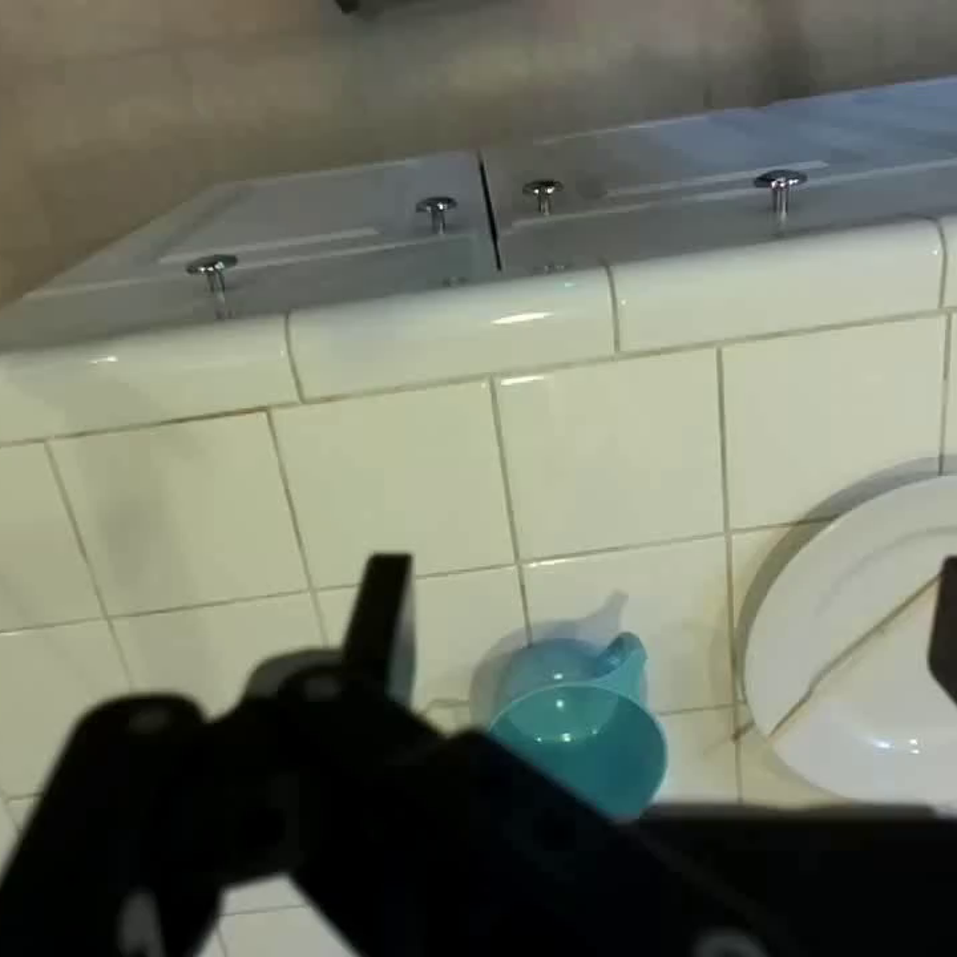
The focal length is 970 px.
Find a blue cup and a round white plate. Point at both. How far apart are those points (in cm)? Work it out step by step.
Blue cup: at (576, 722), depth ~ 55.5 cm
Round white plate: at (883, 742), depth ~ 55.9 cm
Difference in the image plane ~ 17.7 cm
Depth difference = 55.9 - 55.5 = 0.4 cm
Distance = sqrt(difference in the image plane**2 + depth difference**2) = sqrt(17.7**2 + 0.4**2) = 17.7 cm
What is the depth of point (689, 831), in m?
0.095
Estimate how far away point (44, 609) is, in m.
0.522
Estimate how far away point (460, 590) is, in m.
0.525
